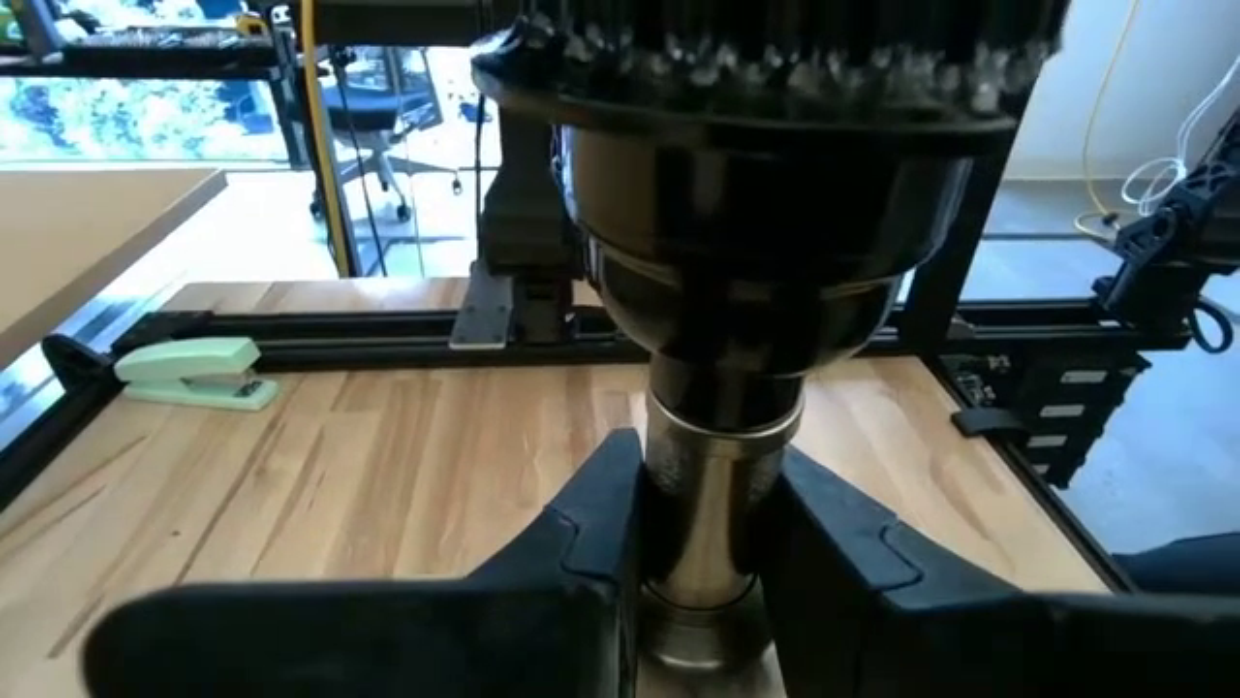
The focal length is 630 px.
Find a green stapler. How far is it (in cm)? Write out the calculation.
Pixel: (194, 369)
Edge pixels: (196, 340), (196, 404)
Size in the image = 404 − 340 = 64 px
Actual size ≈ 5.5 cm
Distance from the camera = focal length × actual size ÷ size in the image = 630 × 5.5 ÷ 64 = 54.1 cm
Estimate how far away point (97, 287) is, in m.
0.594
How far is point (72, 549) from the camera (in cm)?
41.2
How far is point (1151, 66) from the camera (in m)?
2.662
